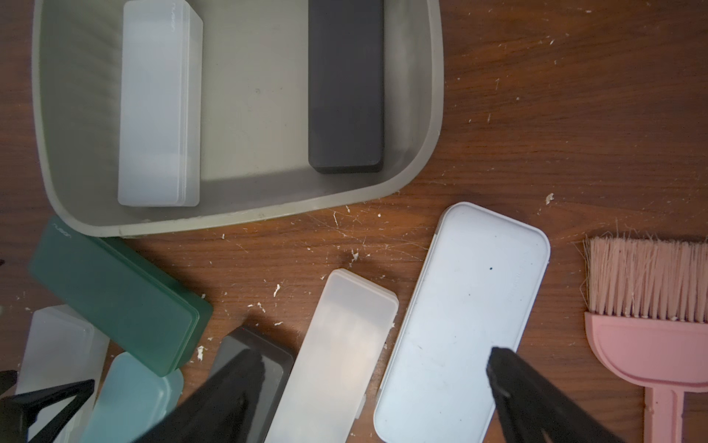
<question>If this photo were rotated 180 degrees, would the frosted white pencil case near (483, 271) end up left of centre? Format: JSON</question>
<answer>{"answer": "yes"}</answer>
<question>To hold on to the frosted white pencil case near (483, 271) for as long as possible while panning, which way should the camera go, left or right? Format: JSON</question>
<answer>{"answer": "right"}</answer>
